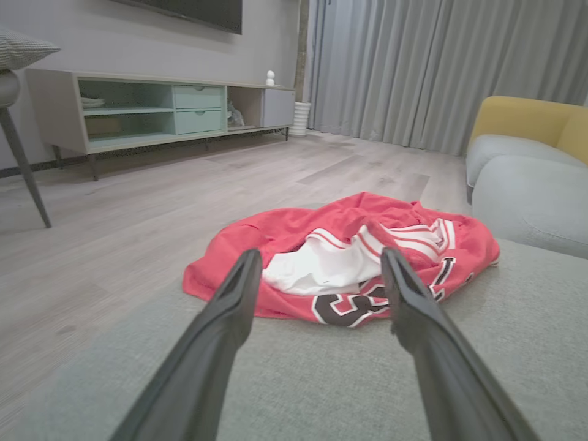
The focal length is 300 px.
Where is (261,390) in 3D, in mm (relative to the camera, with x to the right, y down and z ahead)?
(-22, 115, 199)

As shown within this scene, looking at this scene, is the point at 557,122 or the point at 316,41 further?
the point at 316,41

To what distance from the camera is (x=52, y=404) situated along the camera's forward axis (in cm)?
19.1

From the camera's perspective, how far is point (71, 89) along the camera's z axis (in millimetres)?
1397

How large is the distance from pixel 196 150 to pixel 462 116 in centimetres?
280.9

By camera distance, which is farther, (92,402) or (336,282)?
(336,282)

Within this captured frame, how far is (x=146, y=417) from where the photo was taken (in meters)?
0.054

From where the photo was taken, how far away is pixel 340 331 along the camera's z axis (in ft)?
0.788

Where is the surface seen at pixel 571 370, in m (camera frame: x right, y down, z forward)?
(0.213, 0.115, 0.200)

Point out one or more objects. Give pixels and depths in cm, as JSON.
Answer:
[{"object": "garment", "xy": [350, 256], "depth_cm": 26.5}, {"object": "TV cabinet", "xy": [159, 110], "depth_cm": 184.5}]

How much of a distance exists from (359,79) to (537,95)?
6.212 ft

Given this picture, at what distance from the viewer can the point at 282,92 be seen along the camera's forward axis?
2.778 meters

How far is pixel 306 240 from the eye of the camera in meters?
0.366

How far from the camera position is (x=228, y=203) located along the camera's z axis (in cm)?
148.1

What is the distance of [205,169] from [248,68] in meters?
1.420

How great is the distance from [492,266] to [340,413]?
26.3cm

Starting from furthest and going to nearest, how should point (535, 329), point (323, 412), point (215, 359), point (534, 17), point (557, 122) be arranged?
point (534, 17) > point (557, 122) > point (535, 329) > point (323, 412) > point (215, 359)

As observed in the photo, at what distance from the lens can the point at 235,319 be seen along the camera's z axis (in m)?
0.078
